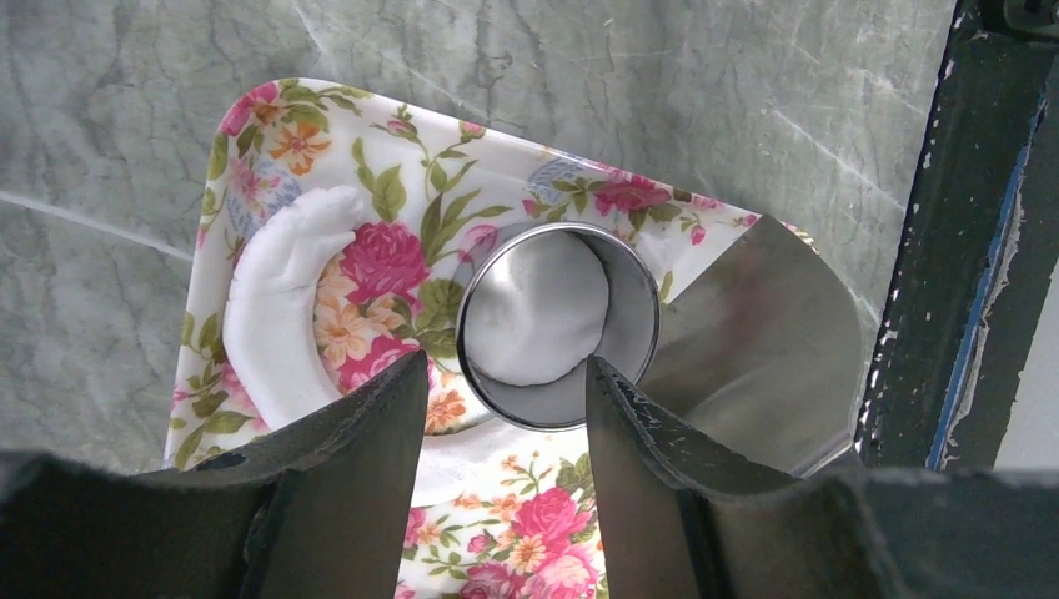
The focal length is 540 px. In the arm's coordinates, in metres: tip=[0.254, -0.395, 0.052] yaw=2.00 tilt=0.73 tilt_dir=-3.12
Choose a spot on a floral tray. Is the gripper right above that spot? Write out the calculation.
Floral tray: at (457, 180)
Where the gripper would land: (484, 341)
Offset right in the picture ≈ -0.005 m
Offset up in the picture ≈ 0.050 m
Picture right, in the arm's axes = (cos(yaw), sin(yaw)) = (cos(2.00), sin(2.00)) = (-0.416, 0.909)
Picture up, in the arm's axes = (-sin(yaw), cos(yaw)) = (-0.909, -0.416)
Move = offset right * picture right + offset up * picture up = -0.005 * (-0.416, 0.909) + 0.050 * (-0.909, -0.416) = (-0.043, -0.025) m
New position = tip + move = (0.254, -0.395) + (-0.043, -0.025) = (0.211, -0.420) m
Length of the move = sqrt((-0.043)^2 + (-0.025)^2) = 0.050 m
Lined up (within 0.02 m)? 0.050 >= 0.02, so no
